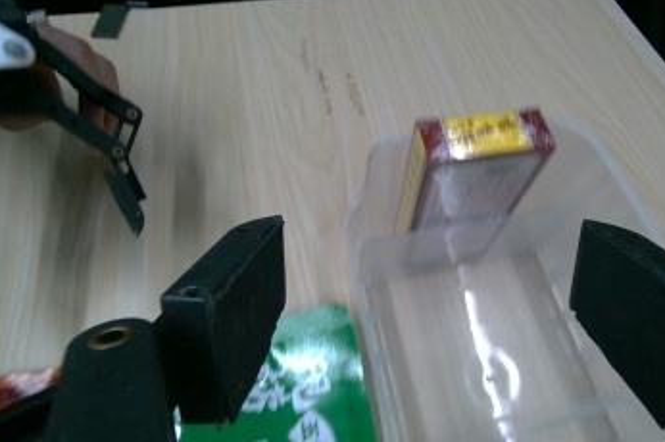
<question>Grasp planning: width of the box? Tell me briefly.</question>
<answer>Approximately 2.5 inches.</answer>
<question>Which is nearer in depth, the box or the tub? Tell me briefly.</question>
<answer>The box.</answer>
